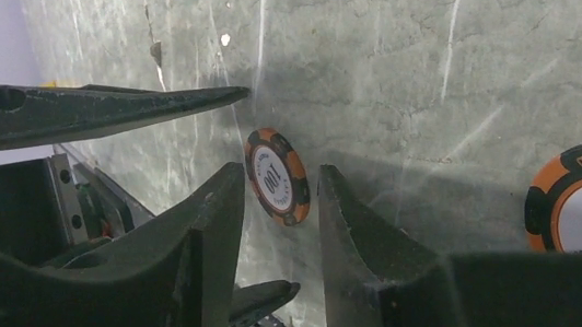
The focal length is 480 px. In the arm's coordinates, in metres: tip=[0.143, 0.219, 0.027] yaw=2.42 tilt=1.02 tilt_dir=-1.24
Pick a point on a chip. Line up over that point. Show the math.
Chip: at (274, 163)
Where the gripper would land: (324, 155)
Gap right in the picture: about -0.028 m
Gap up in the picture: about -0.017 m
Picture right, in the arm's axes = (cos(yaw), sin(yaw)) = (cos(2.42), sin(2.42)) = (-0.751, 0.661)
Picture up, in the arm's axes = (-sin(yaw), cos(yaw)) = (-0.661, -0.751)
Move = gap right * picture right + gap up * picture up = -0.028 * (-0.751, 0.661) + (-0.017) * (-0.661, -0.751) = (0.032, -0.006) m
New position = tip + move = (0.143, 0.219) + (0.032, -0.006) = (0.175, 0.213) m
Length of the move = sqrt(0.032^2 + (-0.006)^2) = 0.033 m
Lined up to begin with (within 0.02 m)? 0.033 >= 0.02, so no
